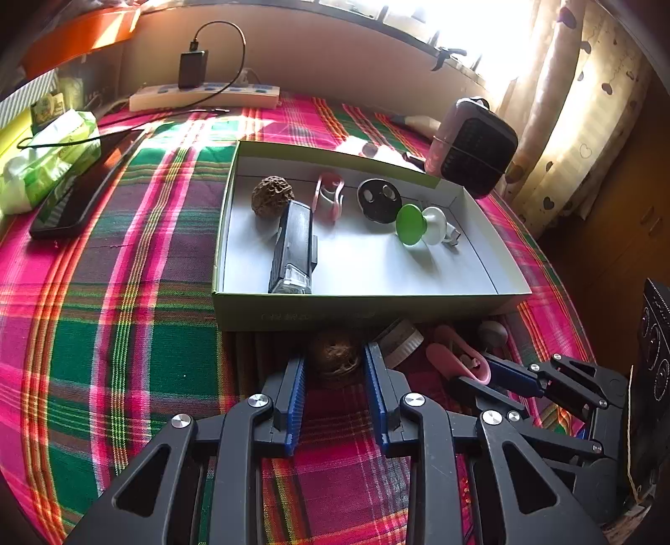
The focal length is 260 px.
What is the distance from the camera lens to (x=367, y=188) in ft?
0.664

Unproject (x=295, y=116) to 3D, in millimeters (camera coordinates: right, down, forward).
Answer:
(-60, -253, 325)

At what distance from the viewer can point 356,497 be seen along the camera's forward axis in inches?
3.69

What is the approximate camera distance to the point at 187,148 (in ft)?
0.673

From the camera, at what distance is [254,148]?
0.179m

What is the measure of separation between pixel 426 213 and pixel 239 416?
0.199m

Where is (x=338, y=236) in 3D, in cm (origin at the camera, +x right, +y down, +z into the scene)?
(0.3, -3.6, 18.8)

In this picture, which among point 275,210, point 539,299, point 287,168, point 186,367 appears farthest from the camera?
point 539,299

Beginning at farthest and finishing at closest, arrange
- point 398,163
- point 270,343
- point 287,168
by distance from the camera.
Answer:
point 398,163, point 287,168, point 270,343

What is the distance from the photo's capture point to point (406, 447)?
6.4cm

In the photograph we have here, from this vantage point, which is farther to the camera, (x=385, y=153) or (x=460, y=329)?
(x=385, y=153)

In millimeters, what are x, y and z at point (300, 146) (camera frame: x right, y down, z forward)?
(-28, -112, 188)

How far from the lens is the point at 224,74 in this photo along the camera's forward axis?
14.07 inches

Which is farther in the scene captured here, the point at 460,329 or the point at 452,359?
the point at 460,329

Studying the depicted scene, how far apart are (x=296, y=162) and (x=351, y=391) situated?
179 millimetres

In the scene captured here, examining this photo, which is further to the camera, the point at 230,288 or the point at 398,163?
the point at 398,163

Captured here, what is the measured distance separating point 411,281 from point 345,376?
0.100 meters

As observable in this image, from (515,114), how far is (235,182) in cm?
60.8

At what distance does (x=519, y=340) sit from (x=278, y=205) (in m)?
0.239

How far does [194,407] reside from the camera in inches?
3.86

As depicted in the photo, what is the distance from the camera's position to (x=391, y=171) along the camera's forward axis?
22.5 cm

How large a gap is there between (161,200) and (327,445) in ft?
0.662

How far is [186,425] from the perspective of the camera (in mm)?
60
